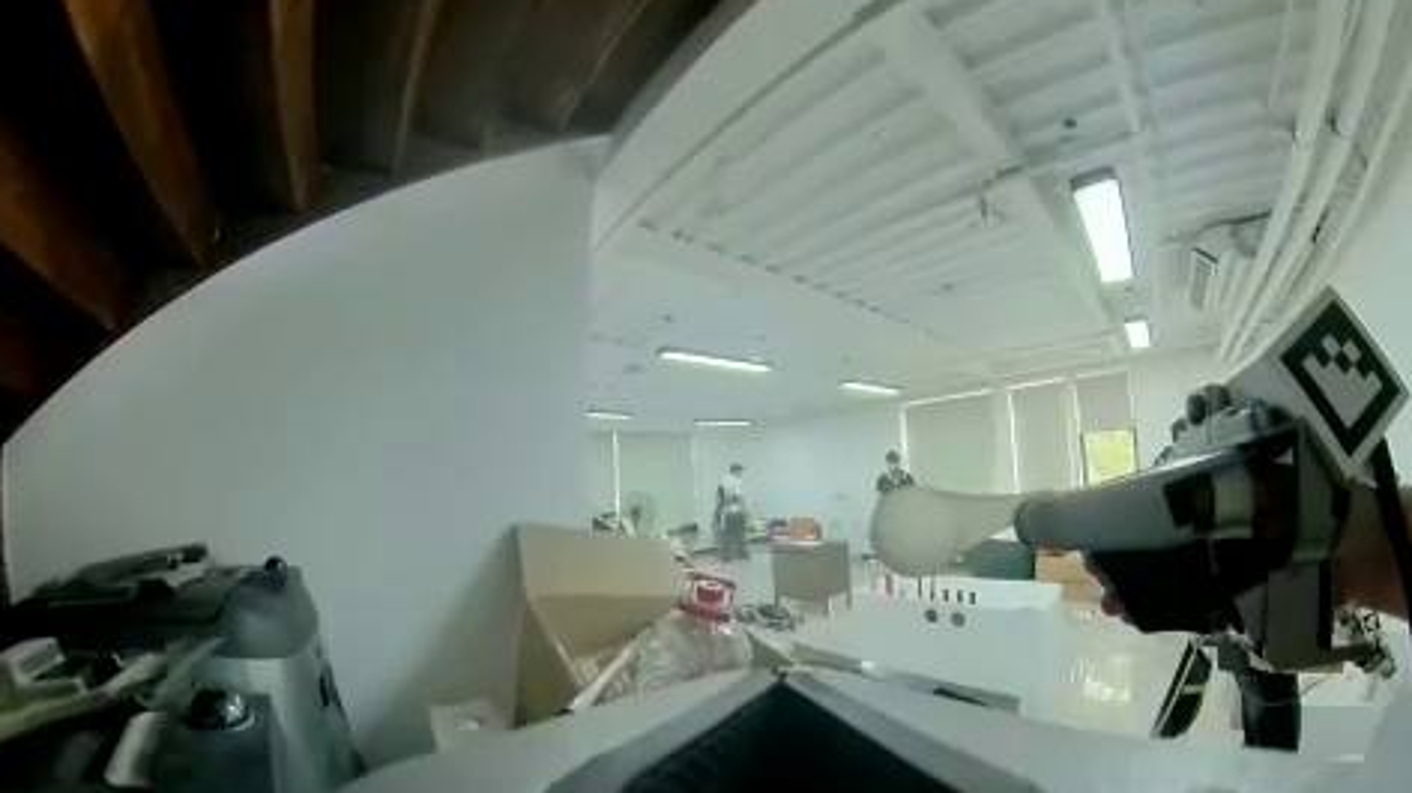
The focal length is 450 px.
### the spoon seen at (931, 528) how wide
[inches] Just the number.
1.6

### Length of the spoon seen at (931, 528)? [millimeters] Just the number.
60

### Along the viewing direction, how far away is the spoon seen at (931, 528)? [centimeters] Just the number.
21.6

